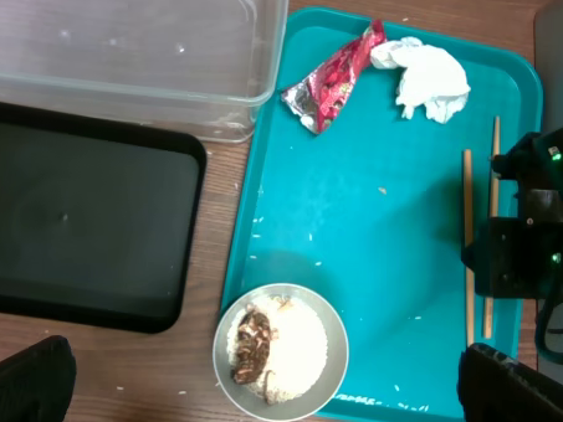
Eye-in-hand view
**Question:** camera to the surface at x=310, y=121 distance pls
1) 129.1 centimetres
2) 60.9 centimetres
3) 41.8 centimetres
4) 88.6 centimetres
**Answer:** 3)

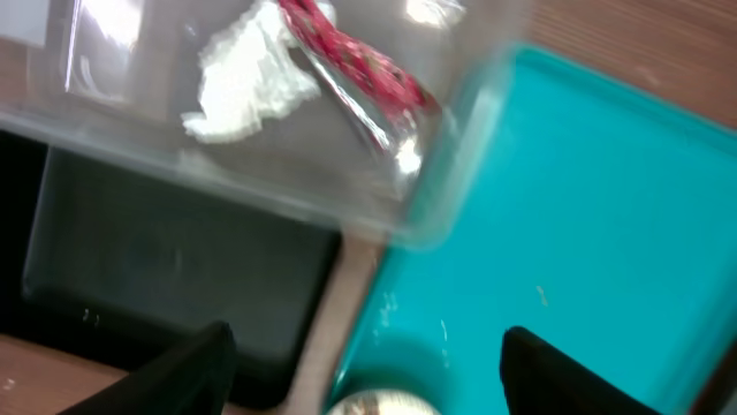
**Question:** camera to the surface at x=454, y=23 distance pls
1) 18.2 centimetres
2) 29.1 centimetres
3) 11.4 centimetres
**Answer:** 2)

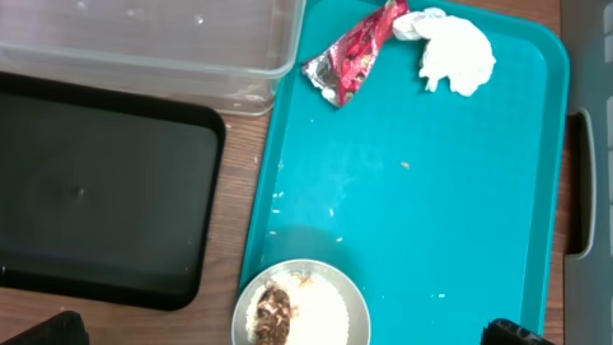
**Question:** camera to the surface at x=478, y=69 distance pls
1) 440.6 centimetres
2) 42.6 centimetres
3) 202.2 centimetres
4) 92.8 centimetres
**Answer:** 2)

